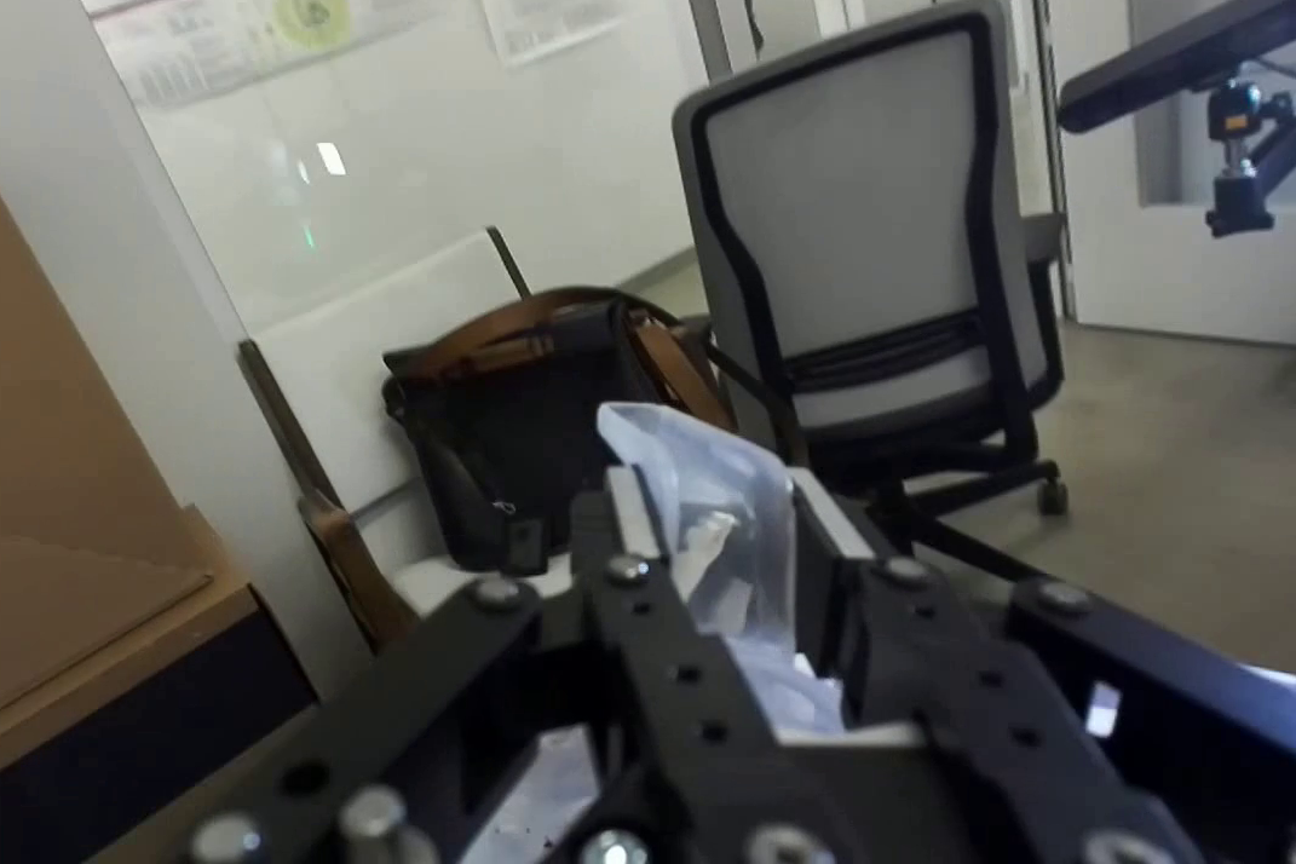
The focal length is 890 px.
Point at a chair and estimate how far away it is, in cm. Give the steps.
Location: (858, 222)
Opposite edges: (713, 329), (1049, 265)
Size in pixels = √((1049 - 713)² + (329 - 265)²) = 342 px
Physical size ≈ 48.8 cm
Depth = focal length · physical size / size in pixels = 890 · 48.8 / 342 = 127.0 cm
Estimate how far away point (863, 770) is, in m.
0.093
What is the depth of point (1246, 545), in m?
1.625
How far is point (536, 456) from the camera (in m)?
1.300
